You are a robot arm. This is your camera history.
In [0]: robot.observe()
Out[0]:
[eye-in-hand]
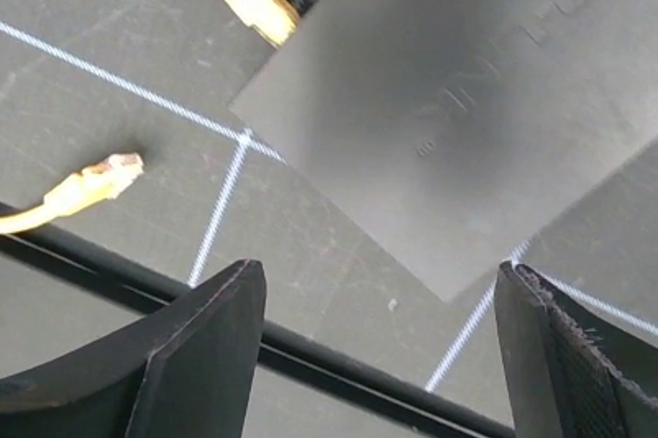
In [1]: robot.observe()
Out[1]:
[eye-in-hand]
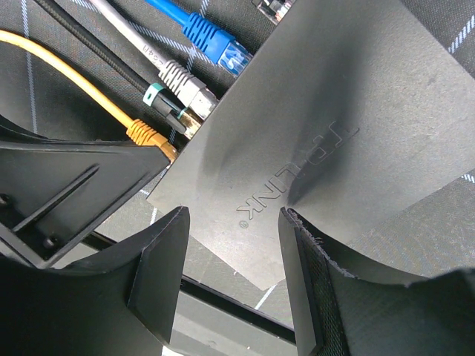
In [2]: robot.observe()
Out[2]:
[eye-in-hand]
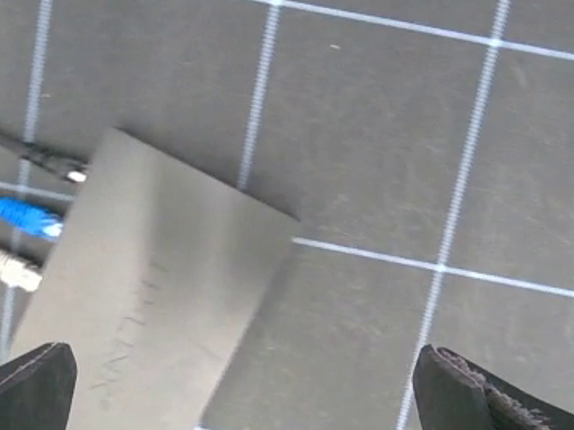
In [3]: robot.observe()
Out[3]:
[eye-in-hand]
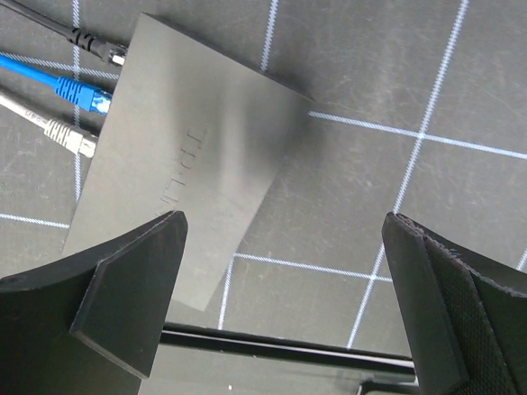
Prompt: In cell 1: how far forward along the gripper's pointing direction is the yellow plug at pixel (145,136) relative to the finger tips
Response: 45mm.

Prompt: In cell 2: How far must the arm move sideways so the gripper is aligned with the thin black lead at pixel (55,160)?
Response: 96mm to the left.

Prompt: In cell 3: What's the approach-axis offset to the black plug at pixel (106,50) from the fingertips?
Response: 93mm.

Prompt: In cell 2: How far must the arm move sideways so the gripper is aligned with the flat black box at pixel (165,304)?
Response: 39mm to the left.

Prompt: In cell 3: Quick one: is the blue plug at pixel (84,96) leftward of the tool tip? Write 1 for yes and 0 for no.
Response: 1

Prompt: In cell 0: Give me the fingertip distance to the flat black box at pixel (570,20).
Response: 91mm.

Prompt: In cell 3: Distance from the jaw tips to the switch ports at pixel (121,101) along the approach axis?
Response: 70mm.

